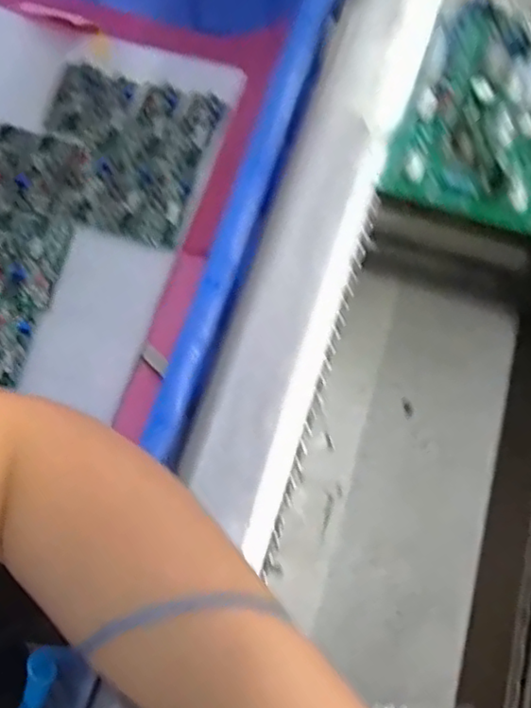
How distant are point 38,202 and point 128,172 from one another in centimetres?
8.6

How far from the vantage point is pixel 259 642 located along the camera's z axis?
0.176 m

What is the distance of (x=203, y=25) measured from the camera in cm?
78.4

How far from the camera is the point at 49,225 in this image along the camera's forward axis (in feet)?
1.806

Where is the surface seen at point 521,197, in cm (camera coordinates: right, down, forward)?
(14.1, -8.3, 40.2)

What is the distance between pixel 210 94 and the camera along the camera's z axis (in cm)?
65.2

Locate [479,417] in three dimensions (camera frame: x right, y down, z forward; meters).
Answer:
(0.142, 0.047, 0.444)

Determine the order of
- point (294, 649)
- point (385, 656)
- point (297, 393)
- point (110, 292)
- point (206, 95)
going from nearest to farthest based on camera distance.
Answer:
point (294, 649) → point (297, 393) → point (385, 656) → point (110, 292) → point (206, 95)

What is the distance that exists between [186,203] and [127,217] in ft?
0.177

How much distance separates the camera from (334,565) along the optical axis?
1.241ft

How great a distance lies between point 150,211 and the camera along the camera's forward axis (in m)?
0.575

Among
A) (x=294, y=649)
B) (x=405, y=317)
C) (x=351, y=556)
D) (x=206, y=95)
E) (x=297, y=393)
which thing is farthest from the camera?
(x=206, y=95)

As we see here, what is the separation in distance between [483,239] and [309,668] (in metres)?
0.404

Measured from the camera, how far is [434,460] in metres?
0.424

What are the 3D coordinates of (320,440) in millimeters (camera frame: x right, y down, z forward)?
(35, 59, 416)

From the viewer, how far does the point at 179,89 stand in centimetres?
65.5

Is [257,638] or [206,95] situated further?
[206,95]

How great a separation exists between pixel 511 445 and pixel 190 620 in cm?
34.0

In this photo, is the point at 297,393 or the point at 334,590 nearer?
the point at 297,393

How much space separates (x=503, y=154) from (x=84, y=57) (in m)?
0.445

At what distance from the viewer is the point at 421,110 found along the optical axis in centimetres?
42.8

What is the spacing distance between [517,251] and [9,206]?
0.410 meters

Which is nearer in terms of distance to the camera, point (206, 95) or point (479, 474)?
point (479, 474)
